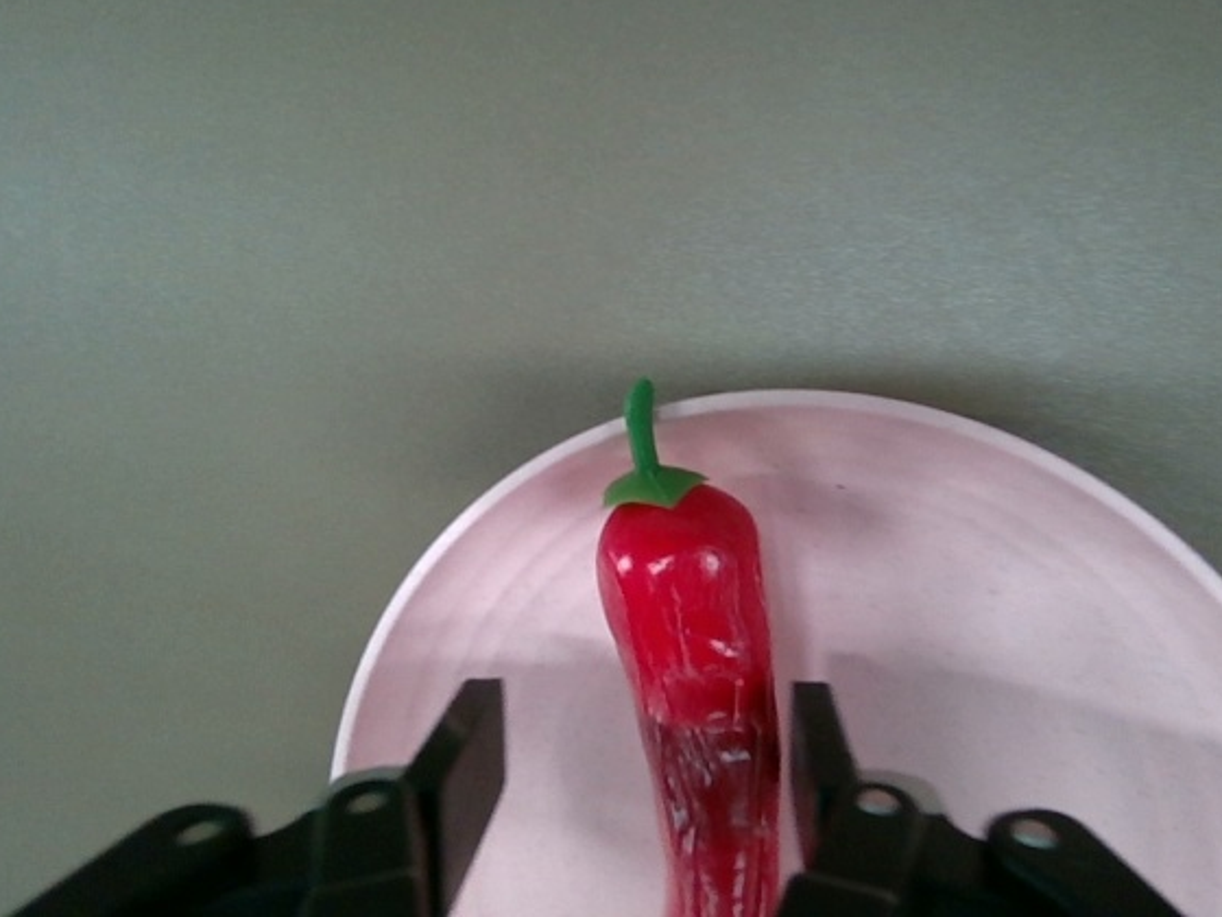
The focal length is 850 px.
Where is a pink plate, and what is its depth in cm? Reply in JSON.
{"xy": [1020, 642], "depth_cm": 16.0}
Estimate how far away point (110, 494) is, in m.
0.222
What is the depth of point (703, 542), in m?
0.147
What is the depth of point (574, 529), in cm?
17.3
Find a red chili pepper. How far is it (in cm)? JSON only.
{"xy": [679, 544], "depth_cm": 14.6}
